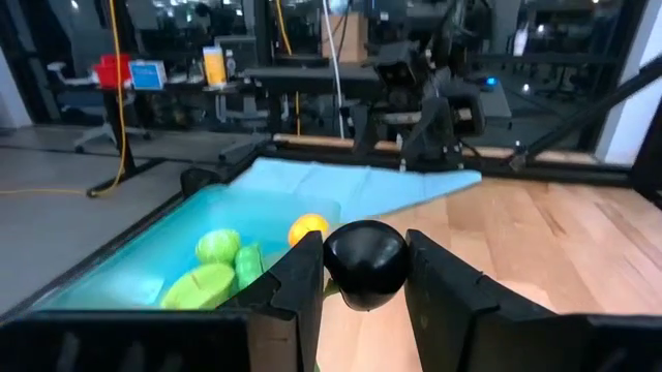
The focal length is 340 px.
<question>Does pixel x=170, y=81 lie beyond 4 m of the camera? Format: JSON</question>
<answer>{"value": false}</answer>
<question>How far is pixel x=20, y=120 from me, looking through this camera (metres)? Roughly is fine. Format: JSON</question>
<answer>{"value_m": 3.7}</answer>
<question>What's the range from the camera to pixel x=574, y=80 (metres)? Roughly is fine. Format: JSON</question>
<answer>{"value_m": 3.2}</answer>
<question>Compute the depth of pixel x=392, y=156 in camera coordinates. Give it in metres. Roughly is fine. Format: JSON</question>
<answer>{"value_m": 0.7}</answer>
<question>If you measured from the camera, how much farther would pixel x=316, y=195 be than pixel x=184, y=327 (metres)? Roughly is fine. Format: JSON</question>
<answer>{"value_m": 0.5}</answer>
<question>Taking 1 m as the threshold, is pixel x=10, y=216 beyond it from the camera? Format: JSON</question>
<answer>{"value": true}</answer>
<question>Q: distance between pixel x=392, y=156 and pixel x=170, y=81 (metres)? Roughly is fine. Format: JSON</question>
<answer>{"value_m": 1.8}</answer>
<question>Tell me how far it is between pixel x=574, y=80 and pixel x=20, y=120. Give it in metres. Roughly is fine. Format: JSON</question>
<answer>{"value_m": 5.8}</answer>
